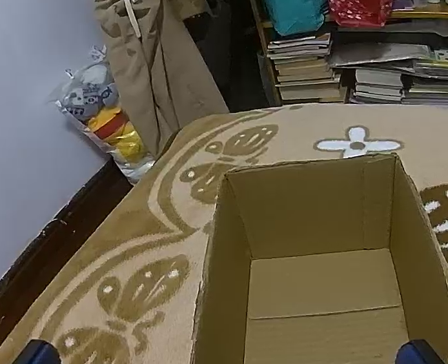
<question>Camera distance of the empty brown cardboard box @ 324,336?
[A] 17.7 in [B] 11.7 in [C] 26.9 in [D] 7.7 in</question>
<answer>B</answer>
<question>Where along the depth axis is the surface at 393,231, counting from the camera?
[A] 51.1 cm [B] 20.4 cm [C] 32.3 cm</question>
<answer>C</answer>
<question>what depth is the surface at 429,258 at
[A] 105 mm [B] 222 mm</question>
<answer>B</answer>
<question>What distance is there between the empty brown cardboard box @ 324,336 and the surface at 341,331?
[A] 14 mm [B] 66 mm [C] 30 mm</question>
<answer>A</answer>
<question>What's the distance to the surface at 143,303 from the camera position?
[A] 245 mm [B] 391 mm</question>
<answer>B</answer>
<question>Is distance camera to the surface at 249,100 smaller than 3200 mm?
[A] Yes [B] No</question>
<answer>A</answer>
